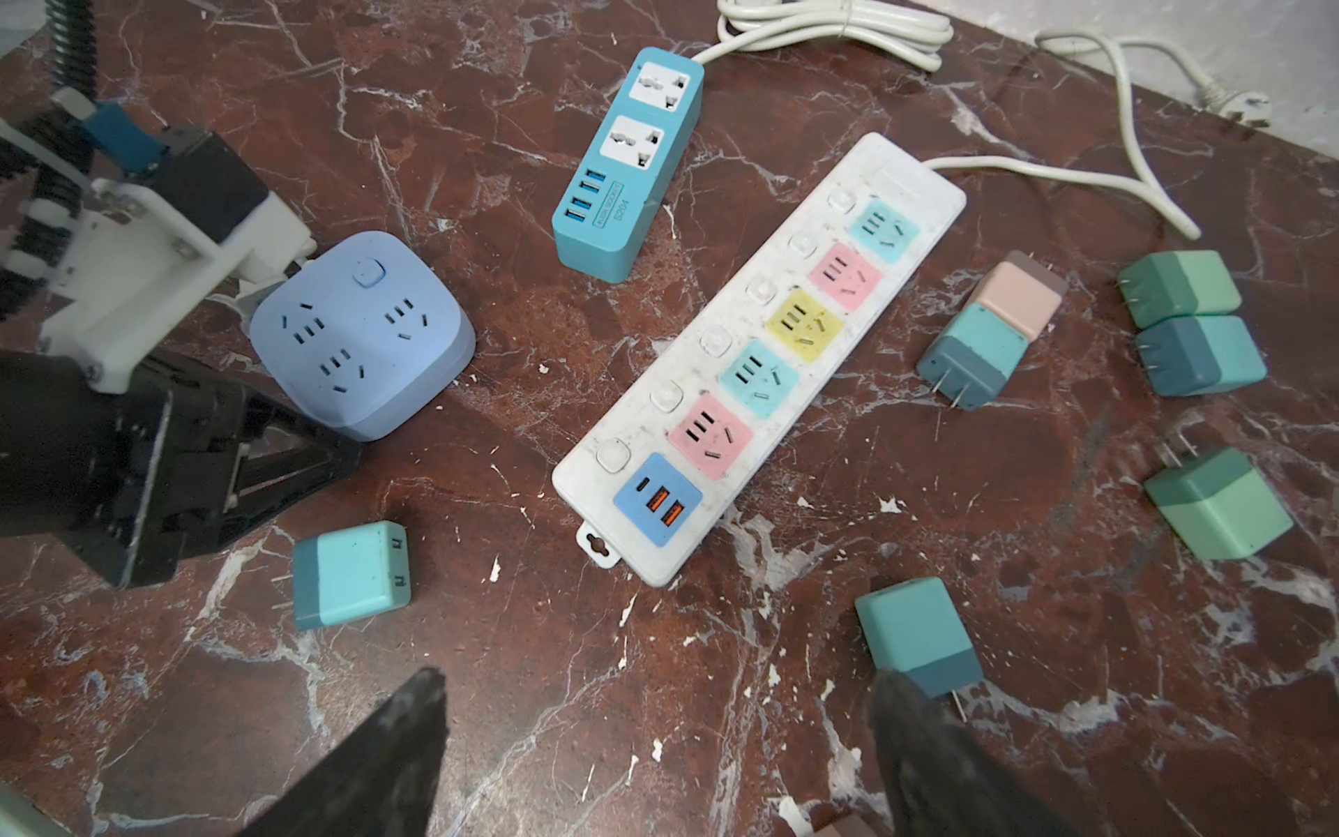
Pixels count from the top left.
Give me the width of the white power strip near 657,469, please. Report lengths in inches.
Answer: That'd be about 3.0 inches.
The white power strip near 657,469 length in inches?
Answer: Approximately 12.3 inches.
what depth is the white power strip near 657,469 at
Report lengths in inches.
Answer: It's roughly 9.7 inches from the lens.
